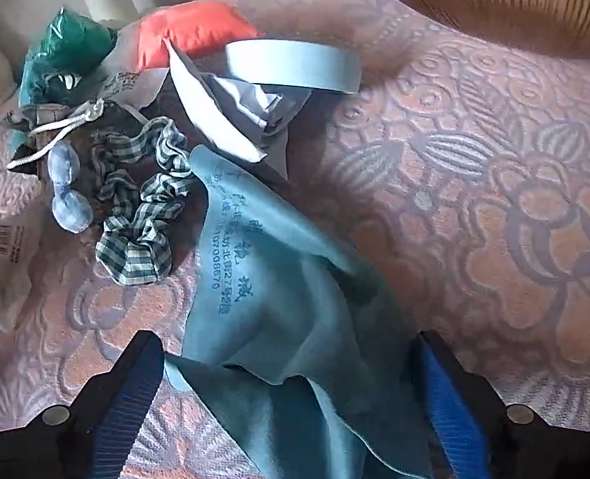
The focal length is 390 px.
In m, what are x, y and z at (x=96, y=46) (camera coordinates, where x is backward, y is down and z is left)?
(-0.206, -0.126, 0.129)

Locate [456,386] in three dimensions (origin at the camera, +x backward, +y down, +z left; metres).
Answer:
(-0.082, 0.035, -0.039)

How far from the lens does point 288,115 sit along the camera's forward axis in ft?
0.56

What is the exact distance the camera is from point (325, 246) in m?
0.13

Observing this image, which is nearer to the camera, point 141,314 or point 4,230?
point 141,314

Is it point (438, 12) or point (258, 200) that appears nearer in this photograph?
point (258, 200)

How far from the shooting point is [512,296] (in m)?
0.12

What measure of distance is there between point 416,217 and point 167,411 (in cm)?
11.9

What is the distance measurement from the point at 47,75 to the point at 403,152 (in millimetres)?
206

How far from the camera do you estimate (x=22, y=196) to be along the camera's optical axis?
0.24m

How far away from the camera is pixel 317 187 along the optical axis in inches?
6.53

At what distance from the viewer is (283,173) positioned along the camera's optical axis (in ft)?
0.56

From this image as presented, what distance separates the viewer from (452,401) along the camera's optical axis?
82mm

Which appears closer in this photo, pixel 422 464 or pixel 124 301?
pixel 422 464

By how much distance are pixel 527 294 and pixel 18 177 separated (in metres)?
0.34

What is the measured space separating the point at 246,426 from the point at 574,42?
21.3cm

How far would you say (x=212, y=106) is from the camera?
0.503ft

